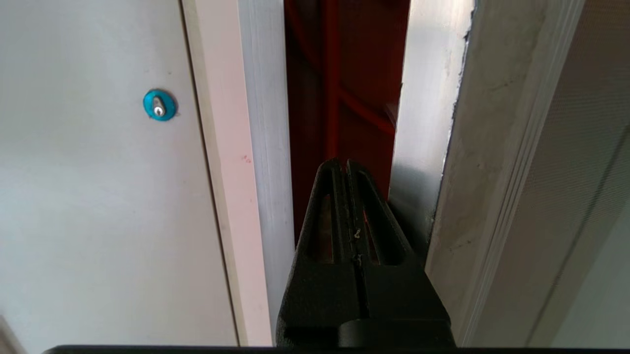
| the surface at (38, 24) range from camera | 44.9 centimeters |
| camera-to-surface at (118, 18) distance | 45.1 centimeters |
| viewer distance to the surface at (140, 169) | 56.3 centimeters |
